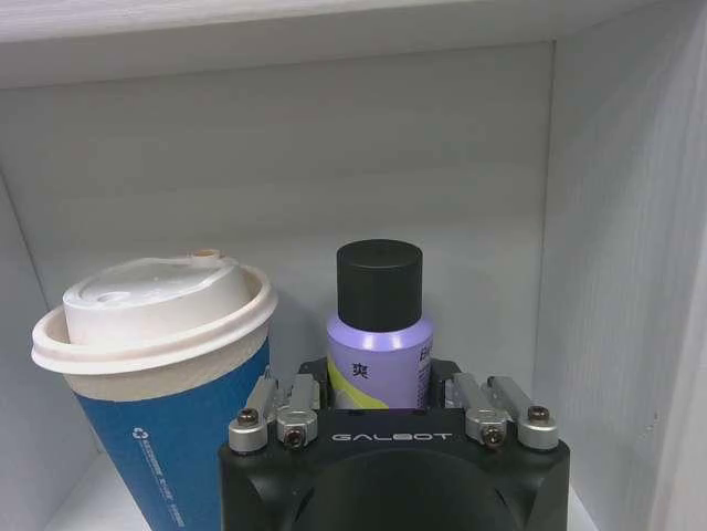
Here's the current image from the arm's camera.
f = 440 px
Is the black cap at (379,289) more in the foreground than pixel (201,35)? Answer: no
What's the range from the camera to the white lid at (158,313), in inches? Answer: 6.0in
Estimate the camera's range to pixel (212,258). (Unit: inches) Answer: 7.5in
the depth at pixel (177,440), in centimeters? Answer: 16.0cm
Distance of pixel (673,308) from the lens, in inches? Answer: 5.2in
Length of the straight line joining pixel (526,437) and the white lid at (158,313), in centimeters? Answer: 12.7cm
